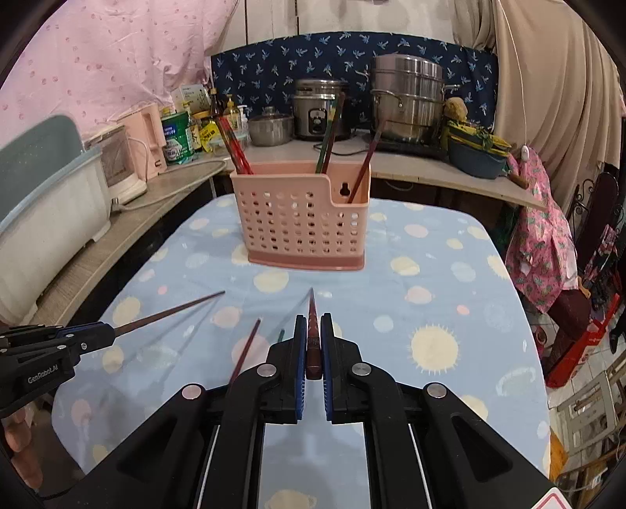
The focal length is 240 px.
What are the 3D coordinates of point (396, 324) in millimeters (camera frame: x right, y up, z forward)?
(100, -75, 280)

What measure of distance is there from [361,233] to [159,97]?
3.469 feet

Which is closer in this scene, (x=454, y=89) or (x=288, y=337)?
(x=288, y=337)

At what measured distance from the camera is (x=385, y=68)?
1.903 ft

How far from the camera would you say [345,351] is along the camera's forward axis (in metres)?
0.086

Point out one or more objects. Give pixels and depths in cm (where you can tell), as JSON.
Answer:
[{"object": "steel pot", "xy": [407, 102], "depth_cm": 61.5}, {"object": "rice cooker", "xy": [319, 114], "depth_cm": 78.2}, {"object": "reddish-brown chopstick", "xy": [312, 313]}, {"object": "pink kettle", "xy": [146, 144]}, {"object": "basket", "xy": [301, 223], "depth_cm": 32.0}, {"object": "curved wooden counter", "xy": [117, 231], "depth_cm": 38.1}]

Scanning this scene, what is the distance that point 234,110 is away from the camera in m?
0.920

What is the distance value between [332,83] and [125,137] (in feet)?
2.386

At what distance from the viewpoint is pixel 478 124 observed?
0.775m

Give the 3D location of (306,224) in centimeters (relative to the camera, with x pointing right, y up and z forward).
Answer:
(-1.1, 5.1, 32.1)

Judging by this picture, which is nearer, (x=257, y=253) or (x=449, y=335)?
(x=449, y=335)

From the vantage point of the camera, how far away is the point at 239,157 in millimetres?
316

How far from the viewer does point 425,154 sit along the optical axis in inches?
28.63

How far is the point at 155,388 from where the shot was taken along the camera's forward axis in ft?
0.707

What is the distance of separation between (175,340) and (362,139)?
0.956 meters

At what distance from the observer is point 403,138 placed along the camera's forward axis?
718mm

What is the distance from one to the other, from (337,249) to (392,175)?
14.78 inches

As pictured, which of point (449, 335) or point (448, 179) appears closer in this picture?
point (449, 335)
